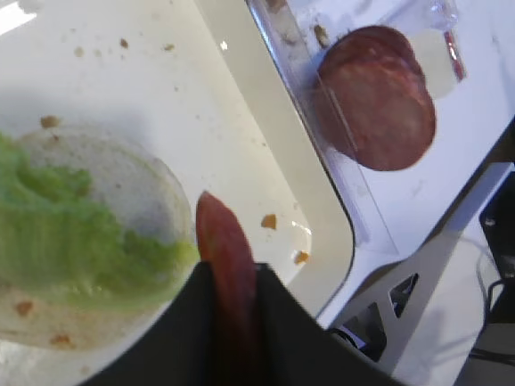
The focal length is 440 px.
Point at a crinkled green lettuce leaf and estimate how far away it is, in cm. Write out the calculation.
Pixel: (27, 220)
Edges: (24, 290), (78, 171)
Span in pixels = √((78 − 24)² + (290 − 171)²) = 131 px
Actual span ≈ 4.6 cm
Distance from the camera = focal length × actual span ÷ span in pixels = 440 × 4.6 ÷ 131 = 15.5 cm
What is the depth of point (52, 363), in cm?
17.9
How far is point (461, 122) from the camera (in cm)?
35.8
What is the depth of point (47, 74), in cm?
17.4
